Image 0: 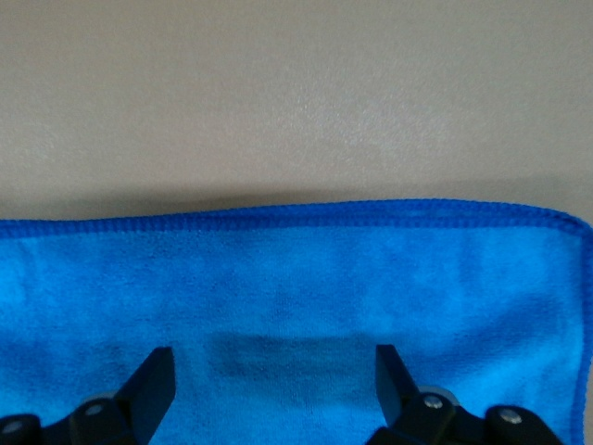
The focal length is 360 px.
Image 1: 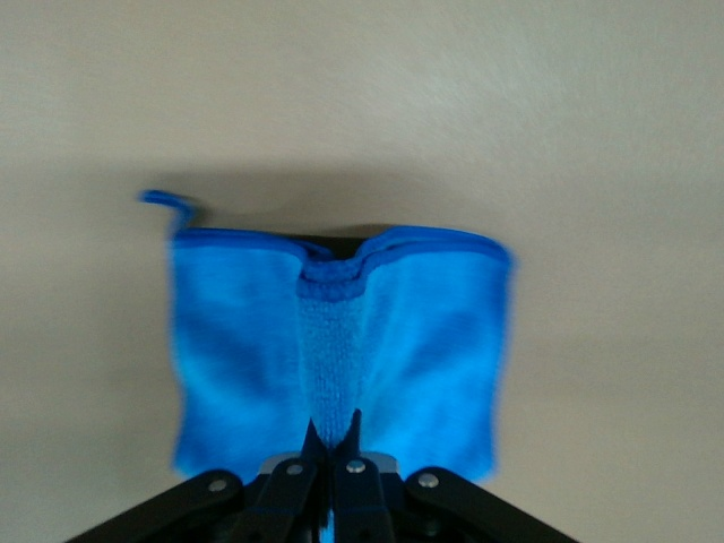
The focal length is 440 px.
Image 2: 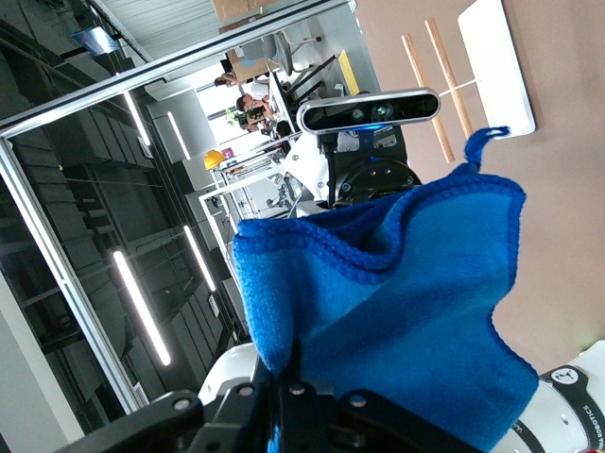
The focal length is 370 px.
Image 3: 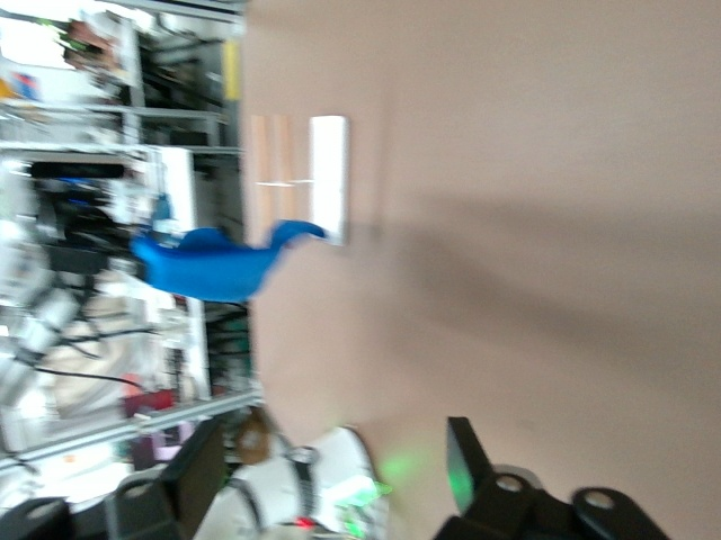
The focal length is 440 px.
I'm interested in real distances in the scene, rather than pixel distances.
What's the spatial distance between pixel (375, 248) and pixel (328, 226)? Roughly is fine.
distance from pixel (375, 248) to pixel (328, 226) is roughly 159 millimeters
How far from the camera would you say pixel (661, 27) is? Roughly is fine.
Looking through the camera, pixel (661, 27) is about 341 millimeters away.
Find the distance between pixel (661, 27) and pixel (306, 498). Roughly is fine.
A string stretched from pixel (661, 27) to pixel (306, 498) would measure 831 millimeters.
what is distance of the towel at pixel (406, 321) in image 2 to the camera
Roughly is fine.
The distance from the camera to the towel at pixel (406, 321) in image 2 is 157 millimeters.
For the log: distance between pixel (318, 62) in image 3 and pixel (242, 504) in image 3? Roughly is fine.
The segment joining pixel (318, 62) in image 3 and pixel (242, 504) in image 3 has a length of 817 millimeters.
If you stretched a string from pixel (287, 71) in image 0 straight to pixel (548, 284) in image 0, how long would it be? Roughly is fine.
As the crow flies, pixel (287, 71) in image 0 to pixel (548, 284) in image 0 is 143 millimeters.
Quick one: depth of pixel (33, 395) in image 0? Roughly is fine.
The depth of pixel (33, 395) in image 0 is 160 millimeters.
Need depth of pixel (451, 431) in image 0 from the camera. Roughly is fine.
The depth of pixel (451, 431) in image 0 is 96 millimeters.
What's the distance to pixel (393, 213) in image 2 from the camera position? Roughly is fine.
Pixel (393, 213) in image 2 appears at a camera distance of 145 millimeters.
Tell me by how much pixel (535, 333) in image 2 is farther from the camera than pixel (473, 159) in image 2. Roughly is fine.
Along the optical axis, pixel (535, 333) in image 2 lies beyond pixel (473, 159) in image 2 by 659 millimeters.
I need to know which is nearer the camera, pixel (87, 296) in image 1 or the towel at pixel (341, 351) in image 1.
Between pixel (87, 296) in image 1 and the towel at pixel (341, 351) in image 1, the one more in the foreground is the towel at pixel (341, 351) in image 1.
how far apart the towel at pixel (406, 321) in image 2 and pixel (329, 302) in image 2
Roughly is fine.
The real-world distance between the towel at pixel (406, 321) in image 2 and pixel (329, 302) in image 2 is approximately 40 millimeters.
